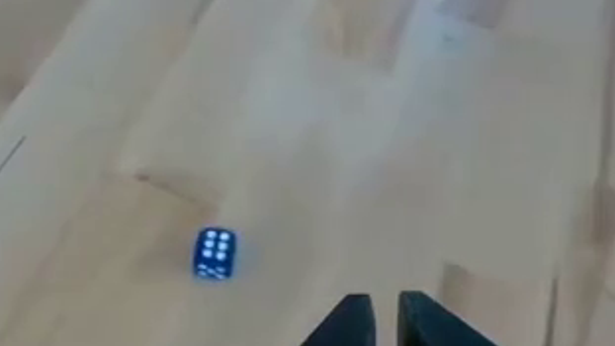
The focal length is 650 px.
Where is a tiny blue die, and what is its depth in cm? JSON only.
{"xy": [214, 244], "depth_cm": 22.1}
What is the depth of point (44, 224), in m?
0.23
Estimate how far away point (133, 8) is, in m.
0.28
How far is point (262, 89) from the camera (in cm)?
27.0
